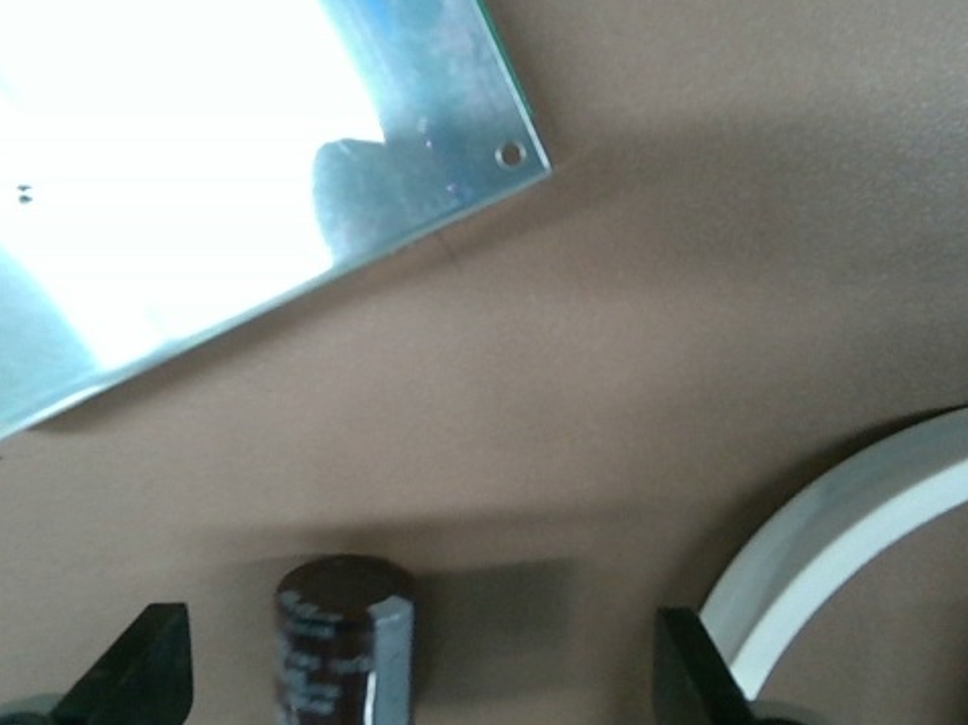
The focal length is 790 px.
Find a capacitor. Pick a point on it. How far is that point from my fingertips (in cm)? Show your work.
Where the fingertips would meet: pixel (421, 649), depth ~ 16.4 cm
Capacitor: pixel (343, 689), depth ~ 15.1 cm
Forward = object depth - fingertip depth = 15.1 - 16.4 = -1.3 cm
Right of the fingertips ~ -1.4 cm
Down from the fingertips ~ 0.3 cm
Straight-line distance = sqrt(forward**2 + right**2 + down**2) = sqrt((-1.3)**2 + (-1.4)**2 + 0.3**2) = 1.9 cm
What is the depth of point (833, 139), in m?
0.154
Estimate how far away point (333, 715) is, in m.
0.152
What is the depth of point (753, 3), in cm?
15.0
